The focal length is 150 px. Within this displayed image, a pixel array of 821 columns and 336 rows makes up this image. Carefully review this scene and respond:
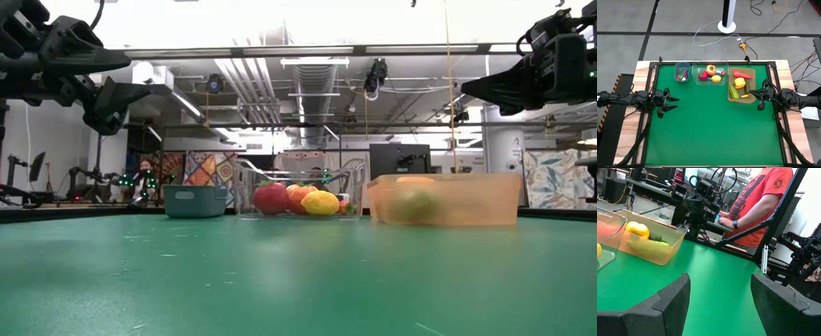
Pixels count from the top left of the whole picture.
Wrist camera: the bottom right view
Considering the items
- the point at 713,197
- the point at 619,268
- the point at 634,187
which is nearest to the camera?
the point at 619,268

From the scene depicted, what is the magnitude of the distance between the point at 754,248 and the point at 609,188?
398.0 centimetres

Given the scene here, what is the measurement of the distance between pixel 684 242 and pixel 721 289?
1.103ft

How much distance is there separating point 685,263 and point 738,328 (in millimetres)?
271

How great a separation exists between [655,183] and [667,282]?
1.03m

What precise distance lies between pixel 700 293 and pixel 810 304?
13.97 inches

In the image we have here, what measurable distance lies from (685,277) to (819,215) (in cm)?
422.3

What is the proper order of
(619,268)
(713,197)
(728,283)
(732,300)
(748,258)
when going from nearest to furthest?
(619,268) < (732,300) < (728,283) < (713,197) < (748,258)

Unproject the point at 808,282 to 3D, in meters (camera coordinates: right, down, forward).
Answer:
(1.864, 0.575, 2.830)

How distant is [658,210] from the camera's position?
3.82m

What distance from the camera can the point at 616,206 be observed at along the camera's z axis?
3587mm

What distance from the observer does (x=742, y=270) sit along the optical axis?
2.144 feet

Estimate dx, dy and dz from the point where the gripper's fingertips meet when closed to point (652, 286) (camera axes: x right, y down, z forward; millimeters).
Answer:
(-144, 61, 247)

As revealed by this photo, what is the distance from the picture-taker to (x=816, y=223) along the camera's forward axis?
11.243 feet

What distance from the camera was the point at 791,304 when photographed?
63 millimetres

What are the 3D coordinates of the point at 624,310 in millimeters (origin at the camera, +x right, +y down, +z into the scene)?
(-154, 106, 271)

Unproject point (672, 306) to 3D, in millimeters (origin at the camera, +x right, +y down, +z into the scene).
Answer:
(-17, 25, 69)

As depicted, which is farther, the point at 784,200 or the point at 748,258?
the point at 748,258

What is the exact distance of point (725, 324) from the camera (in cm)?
33.1

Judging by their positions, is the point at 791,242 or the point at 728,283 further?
the point at 791,242

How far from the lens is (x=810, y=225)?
11.569 feet

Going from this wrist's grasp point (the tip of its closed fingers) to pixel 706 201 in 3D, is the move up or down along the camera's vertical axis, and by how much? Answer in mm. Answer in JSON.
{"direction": "up", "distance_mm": 206}

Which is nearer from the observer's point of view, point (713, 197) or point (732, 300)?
point (732, 300)

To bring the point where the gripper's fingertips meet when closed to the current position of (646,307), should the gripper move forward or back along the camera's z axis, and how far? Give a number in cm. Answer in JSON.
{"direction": "back", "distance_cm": 4.9}

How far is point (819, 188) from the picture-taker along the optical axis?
3.44 meters

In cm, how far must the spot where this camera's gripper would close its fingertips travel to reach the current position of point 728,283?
40.6

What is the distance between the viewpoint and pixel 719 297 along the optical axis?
410 mm
